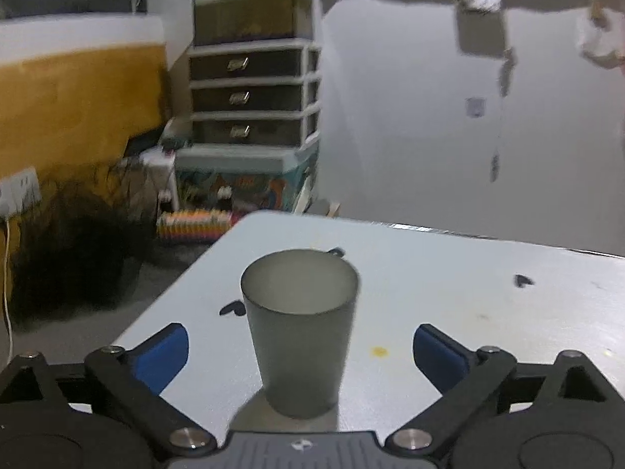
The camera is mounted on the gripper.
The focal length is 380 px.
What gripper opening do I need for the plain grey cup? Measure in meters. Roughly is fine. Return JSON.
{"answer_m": 0.06}
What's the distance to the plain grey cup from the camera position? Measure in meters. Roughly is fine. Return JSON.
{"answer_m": 0.28}
